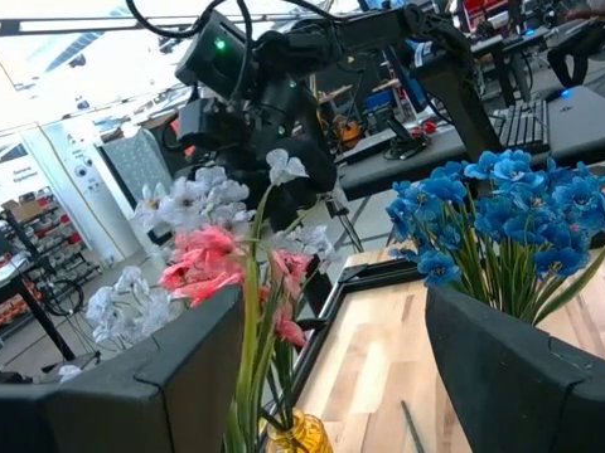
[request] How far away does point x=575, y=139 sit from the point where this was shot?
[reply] 95.7 centimetres
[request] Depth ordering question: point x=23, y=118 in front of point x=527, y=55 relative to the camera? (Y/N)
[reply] N
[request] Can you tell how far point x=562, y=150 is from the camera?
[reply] 93.5 centimetres
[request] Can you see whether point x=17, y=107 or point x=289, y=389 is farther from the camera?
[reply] point x=17, y=107
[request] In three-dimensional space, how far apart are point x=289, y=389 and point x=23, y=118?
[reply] 541.0 centimetres
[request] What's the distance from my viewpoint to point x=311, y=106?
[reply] 45.9 centimetres
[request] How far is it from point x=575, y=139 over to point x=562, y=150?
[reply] 5.7 centimetres
